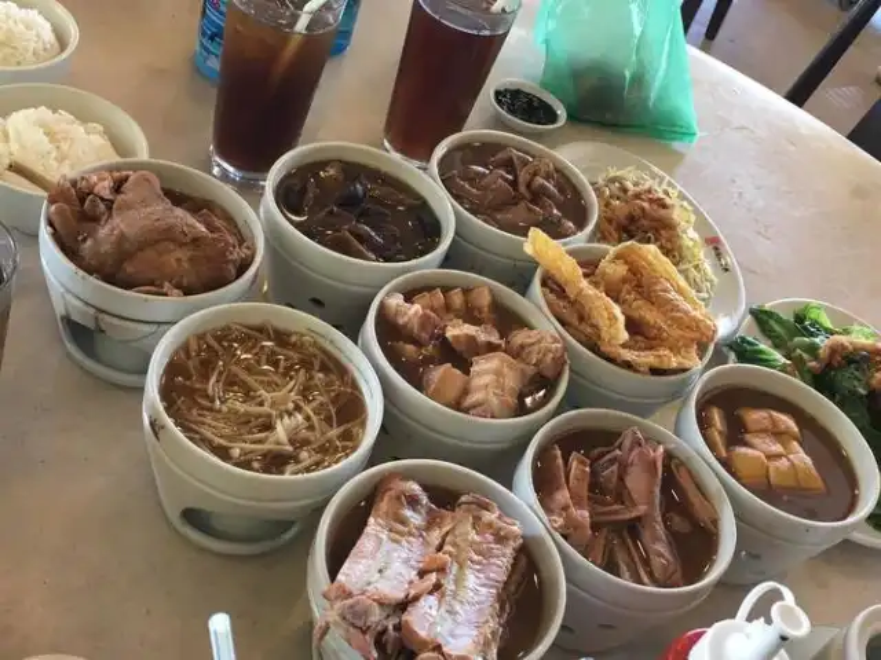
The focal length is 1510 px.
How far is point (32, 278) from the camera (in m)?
0.914
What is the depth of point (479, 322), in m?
0.916
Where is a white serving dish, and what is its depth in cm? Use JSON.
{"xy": [237, 479], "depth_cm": 76.2}
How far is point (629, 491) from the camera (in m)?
0.843
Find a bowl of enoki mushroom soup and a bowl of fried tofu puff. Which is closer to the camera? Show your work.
Bowl of enoki mushroom soup: at (256, 422), depth ~ 80.7 cm
Bowl of fried tofu puff: at (778, 466), depth ~ 90.2 cm
Depths: 80.7 < 90.2
Closer: bowl of enoki mushroom soup
